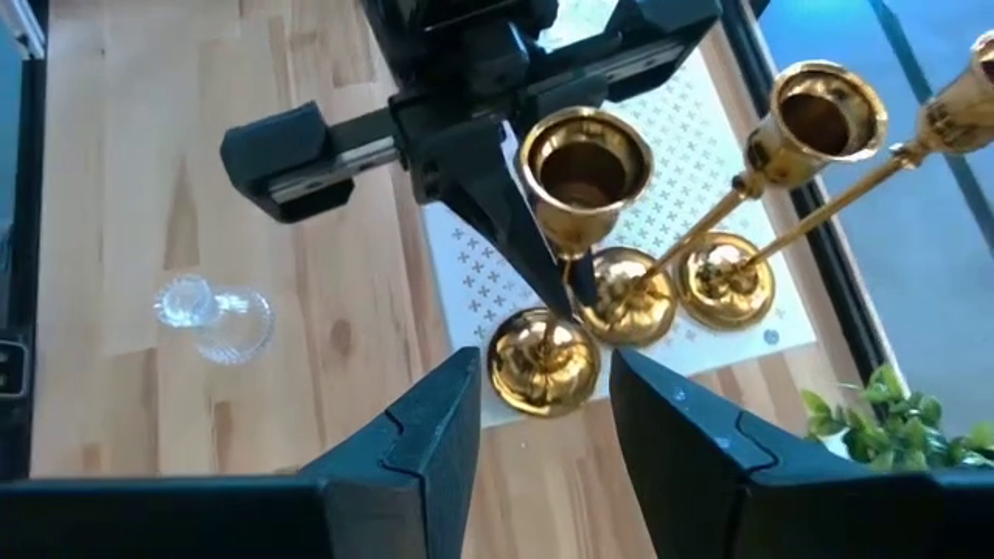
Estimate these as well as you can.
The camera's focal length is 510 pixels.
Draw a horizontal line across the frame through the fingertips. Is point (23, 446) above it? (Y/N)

N.

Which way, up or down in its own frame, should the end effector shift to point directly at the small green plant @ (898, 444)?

Down.

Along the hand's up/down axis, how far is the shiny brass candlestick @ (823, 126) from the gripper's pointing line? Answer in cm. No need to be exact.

5 cm up.

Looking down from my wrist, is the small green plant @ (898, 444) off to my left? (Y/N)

N.

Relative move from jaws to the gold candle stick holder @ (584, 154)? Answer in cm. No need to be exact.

1 cm right, 4 cm up, 3 cm forward.

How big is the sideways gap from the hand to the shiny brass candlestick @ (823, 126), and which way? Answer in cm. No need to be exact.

8 cm right.

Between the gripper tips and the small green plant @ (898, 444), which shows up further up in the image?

The gripper tips.

